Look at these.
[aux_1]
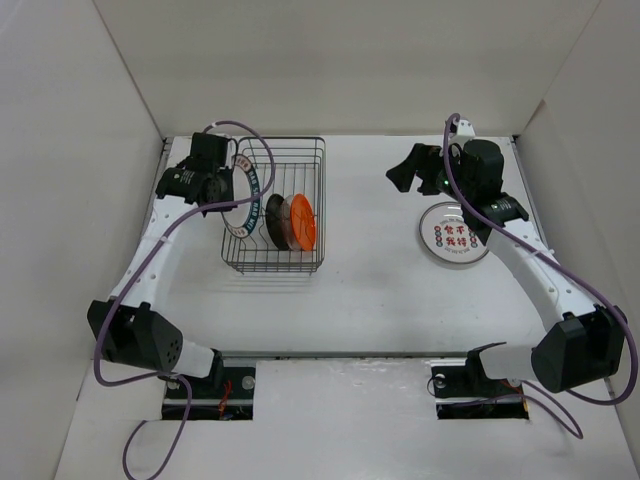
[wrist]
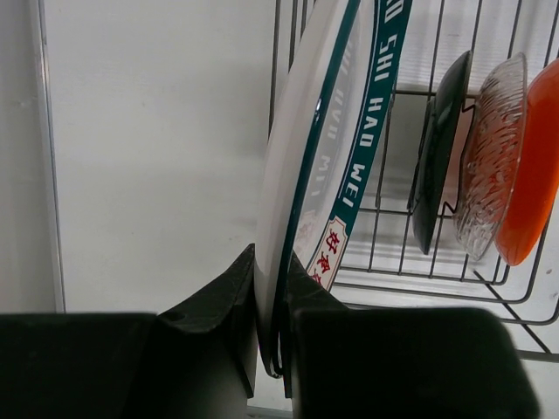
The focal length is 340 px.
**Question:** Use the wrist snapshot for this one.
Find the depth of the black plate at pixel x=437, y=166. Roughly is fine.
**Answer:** I'd estimate 21 cm.

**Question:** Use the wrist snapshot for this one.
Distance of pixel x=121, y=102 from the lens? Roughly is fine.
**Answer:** Looks like 35 cm.

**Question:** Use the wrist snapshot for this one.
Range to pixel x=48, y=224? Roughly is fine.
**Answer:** 39 cm, roughly.

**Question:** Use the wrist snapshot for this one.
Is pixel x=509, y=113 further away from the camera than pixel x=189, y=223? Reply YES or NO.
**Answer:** NO.

